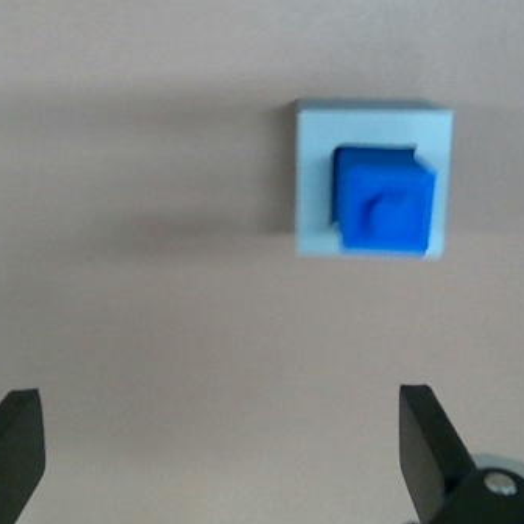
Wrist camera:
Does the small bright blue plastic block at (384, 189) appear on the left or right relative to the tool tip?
Right, that's it.

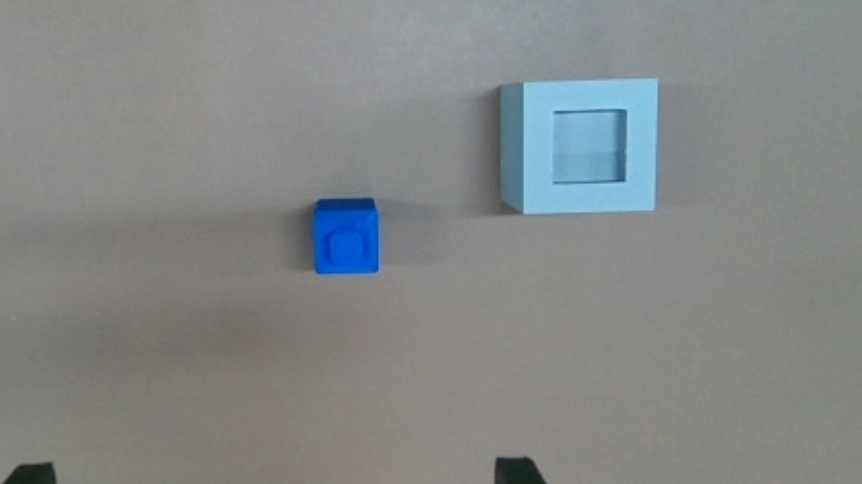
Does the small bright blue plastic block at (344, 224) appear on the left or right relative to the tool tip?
Right, that's it.

